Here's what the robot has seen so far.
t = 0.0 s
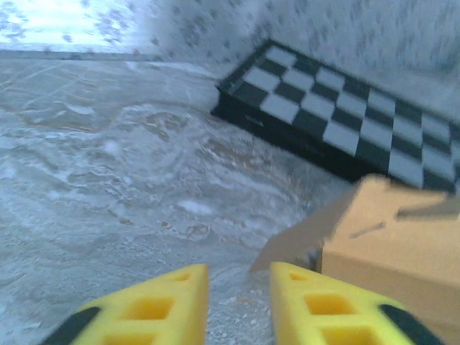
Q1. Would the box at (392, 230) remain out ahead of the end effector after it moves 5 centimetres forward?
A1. No.

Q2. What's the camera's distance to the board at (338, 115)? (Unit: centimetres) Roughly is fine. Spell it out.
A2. Thirty-five centimetres.

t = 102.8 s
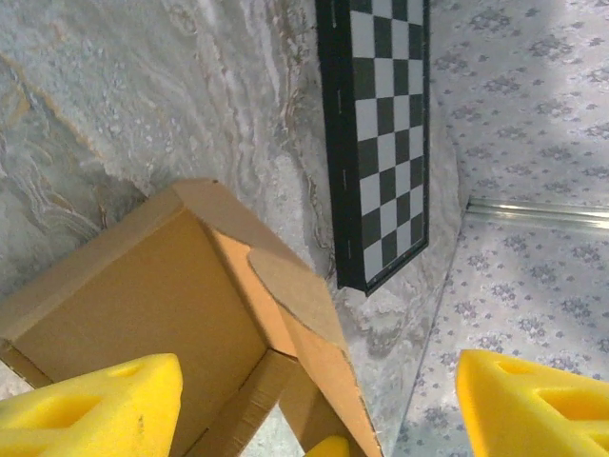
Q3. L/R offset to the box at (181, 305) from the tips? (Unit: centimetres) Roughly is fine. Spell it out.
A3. Left ten centimetres.

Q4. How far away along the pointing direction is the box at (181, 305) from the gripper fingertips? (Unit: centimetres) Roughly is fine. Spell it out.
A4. Sixteen centimetres.

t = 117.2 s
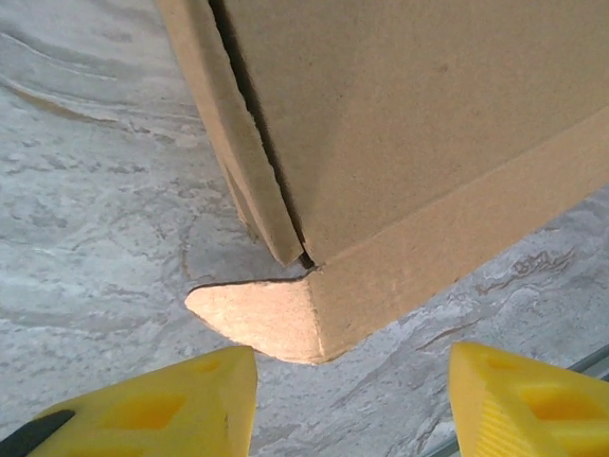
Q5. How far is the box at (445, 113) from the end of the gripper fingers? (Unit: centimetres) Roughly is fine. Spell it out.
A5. Seven centimetres.

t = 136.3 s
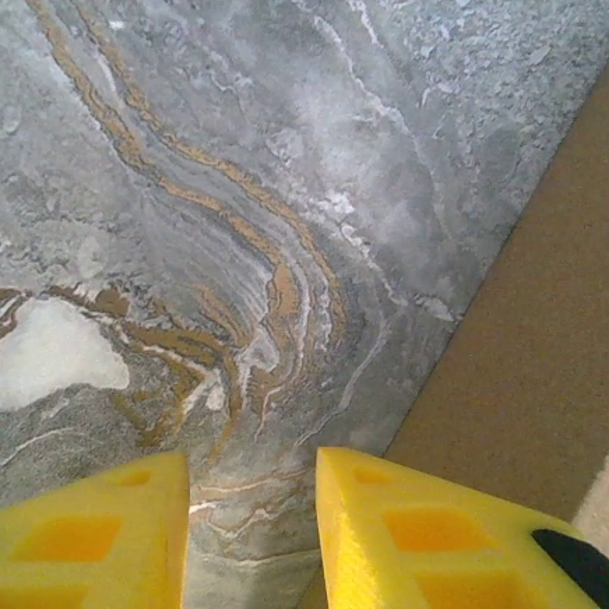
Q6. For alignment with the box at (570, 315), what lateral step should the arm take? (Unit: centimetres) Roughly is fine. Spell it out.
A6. Right six centimetres.

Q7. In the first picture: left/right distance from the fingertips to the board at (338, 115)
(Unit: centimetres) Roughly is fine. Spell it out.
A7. Right thirteen centimetres.

